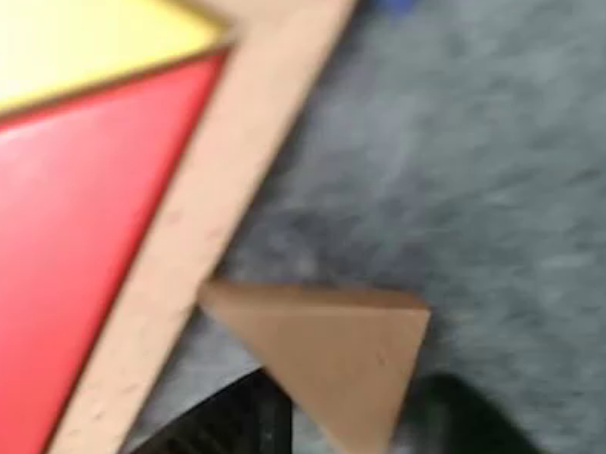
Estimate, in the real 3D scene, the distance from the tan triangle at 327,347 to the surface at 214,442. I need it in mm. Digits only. 22
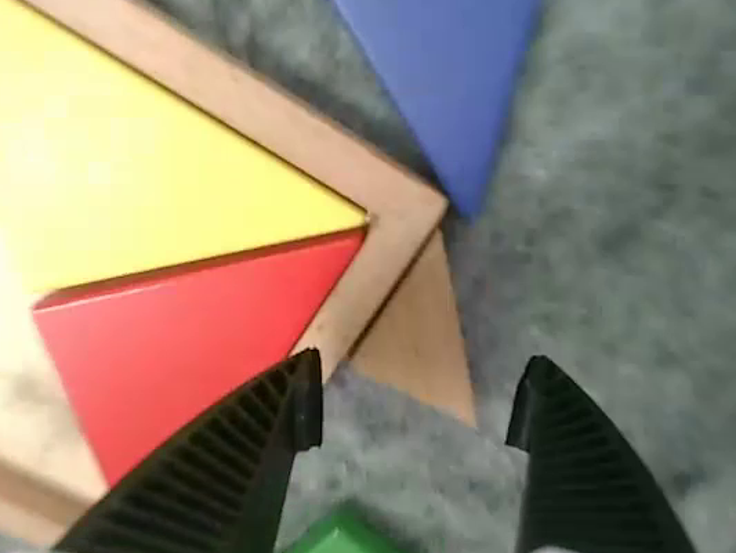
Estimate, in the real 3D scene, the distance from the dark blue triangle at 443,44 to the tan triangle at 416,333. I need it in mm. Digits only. 59
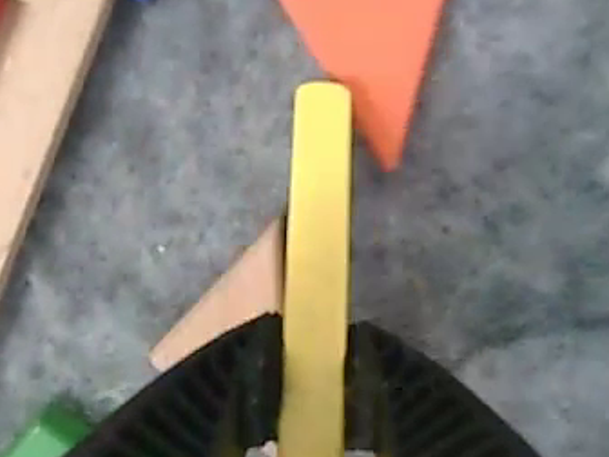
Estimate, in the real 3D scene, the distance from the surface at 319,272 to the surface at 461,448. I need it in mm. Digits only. 37
